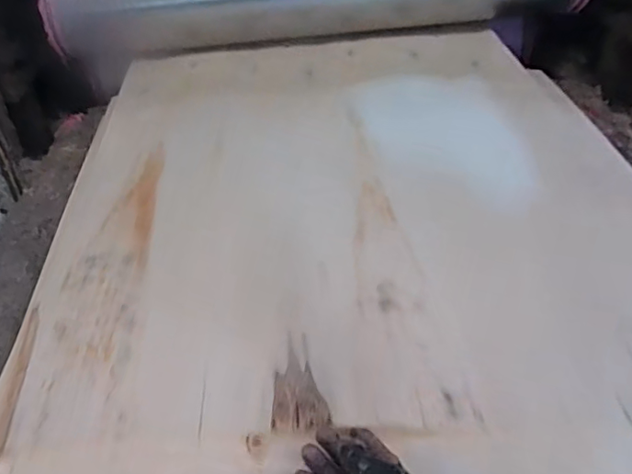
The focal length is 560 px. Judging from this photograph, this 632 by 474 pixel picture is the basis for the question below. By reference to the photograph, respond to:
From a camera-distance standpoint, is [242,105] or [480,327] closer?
[480,327]

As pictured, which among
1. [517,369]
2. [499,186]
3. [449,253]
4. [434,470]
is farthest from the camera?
[499,186]

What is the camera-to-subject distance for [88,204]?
0.877 metres

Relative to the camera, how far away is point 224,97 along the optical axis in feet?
3.658

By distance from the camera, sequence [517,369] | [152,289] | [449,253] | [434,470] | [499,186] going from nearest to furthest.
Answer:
[434,470] → [517,369] → [152,289] → [449,253] → [499,186]

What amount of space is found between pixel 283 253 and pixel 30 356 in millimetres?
338

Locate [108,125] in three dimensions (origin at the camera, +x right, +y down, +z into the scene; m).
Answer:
(-0.423, -0.226, 1.092)

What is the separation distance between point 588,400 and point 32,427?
0.579m

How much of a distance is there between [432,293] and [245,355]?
249mm

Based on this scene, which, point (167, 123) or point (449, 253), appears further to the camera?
point (167, 123)

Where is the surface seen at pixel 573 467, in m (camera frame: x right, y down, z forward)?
(0.232, 0.212, 0.547)

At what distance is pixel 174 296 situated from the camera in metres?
0.695

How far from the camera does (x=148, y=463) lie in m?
0.524

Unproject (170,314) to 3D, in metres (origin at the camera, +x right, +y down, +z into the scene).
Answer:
(-0.182, 0.096, 0.671)

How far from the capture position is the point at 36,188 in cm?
108.2

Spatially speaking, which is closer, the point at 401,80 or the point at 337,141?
the point at 337,141

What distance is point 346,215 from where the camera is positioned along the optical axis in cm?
81.3

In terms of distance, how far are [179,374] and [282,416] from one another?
0.126m

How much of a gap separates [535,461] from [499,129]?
0.615m

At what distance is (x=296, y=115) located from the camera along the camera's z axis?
3.426ft

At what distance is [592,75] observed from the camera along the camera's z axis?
156.7 centimetres

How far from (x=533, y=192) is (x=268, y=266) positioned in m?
0.427

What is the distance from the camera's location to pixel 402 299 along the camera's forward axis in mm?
700
